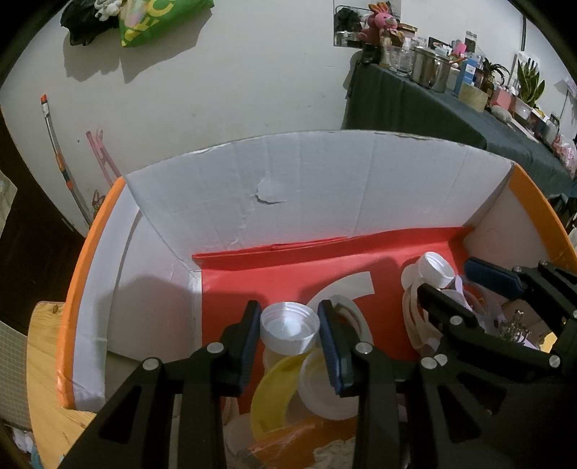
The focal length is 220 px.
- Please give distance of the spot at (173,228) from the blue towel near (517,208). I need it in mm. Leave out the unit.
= not in this picture
- Find a white screw cap and give the pixel.
= (288,330)
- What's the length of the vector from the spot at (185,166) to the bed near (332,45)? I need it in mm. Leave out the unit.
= not in this picture
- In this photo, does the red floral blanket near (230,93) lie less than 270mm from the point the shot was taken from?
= can't see any red floral blanket
